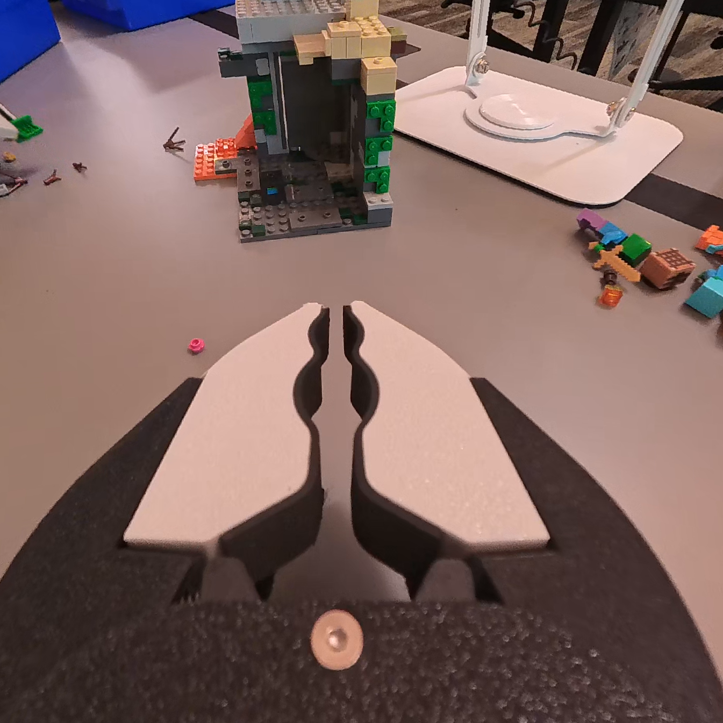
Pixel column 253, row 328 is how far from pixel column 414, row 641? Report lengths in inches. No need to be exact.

7

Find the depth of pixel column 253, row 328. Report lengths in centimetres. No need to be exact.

22

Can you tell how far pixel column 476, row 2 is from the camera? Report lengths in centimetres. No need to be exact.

35

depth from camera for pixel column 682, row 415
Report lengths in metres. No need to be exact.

0.20

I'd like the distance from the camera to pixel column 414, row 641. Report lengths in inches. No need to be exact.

2

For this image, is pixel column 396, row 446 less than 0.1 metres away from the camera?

Yes

